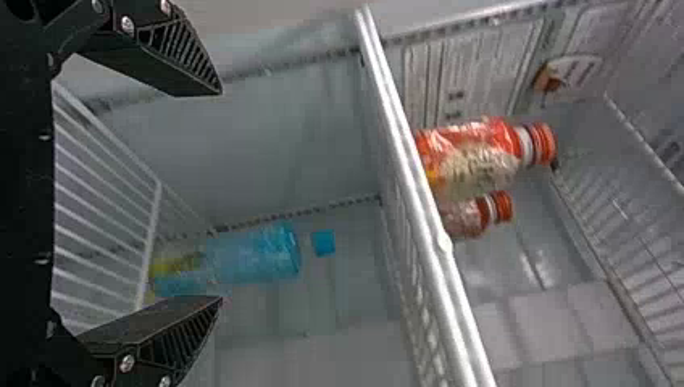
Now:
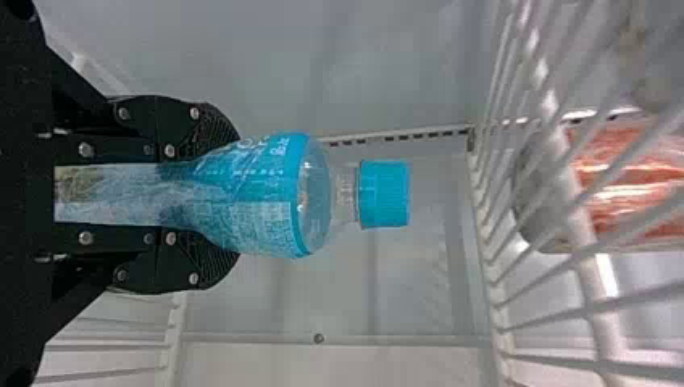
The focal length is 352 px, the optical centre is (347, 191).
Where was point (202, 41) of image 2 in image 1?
[226, 167]
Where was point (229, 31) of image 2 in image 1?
[242, 161]
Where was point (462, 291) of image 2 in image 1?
[388, 291]
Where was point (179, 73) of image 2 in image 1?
[209, 183]
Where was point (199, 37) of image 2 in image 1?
[225, 166]
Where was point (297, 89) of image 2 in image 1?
[277, 185]
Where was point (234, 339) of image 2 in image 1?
[249, 346]
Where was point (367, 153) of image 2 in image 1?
[321, 216]
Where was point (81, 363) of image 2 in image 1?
hidden
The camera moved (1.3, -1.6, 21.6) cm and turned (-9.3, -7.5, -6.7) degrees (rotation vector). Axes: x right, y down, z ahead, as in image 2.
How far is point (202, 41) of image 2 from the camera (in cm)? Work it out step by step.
In image 1: (226, 167)
Lens distortion: small
Corrected for the turn = (226, 167) rotated by (9.3, 7.5, 6.7) degrees = (280, 99)
Disparity in x = 280 - 202 = 78 px
Pixels from centre = 280 - 347 = -67 px
Depth = (focal length × move right - pixels from centre × move ahead) / disparity = (352 × 1.3 - (-67) × 21.6) / 78 = (457.6 - (-1447.2)) / 78 = 1904.8 / 78 = 24.4 cm
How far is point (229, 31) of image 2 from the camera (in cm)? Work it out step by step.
In image 1: (242, 161)
Lens distortion: small
Corrected for the turn = (242, 161) rotated by (9.3, 7.5, 6.7) degrees = (296, 94)
Disparity in x = 296 - 229 = 67 px
Pixels from centre = 296 - 347 = -51 px
Depth = (focal length × move right - pixels from centre × move ahead) / disparity = (352 × 1.3 - (-51) × 21.6) / 67 = (457.6 - (-1101.6)) / 67 = 1559.2 / 67 = 23.3 cm
